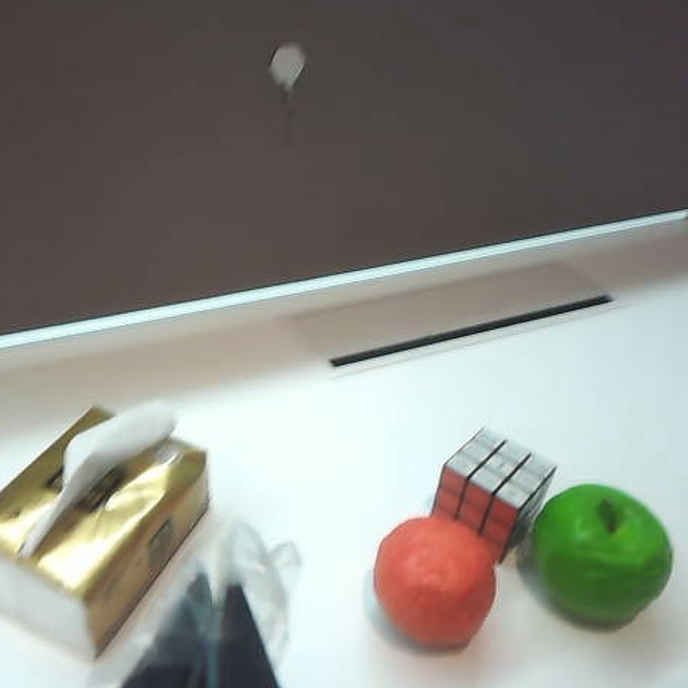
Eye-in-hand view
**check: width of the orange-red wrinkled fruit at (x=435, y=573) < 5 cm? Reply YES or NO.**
NO

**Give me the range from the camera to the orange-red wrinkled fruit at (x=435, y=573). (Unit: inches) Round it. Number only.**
15

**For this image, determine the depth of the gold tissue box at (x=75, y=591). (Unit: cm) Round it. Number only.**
37

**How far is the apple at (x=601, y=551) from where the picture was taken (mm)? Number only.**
398

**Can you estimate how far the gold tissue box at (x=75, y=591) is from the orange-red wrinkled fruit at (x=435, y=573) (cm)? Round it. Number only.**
20

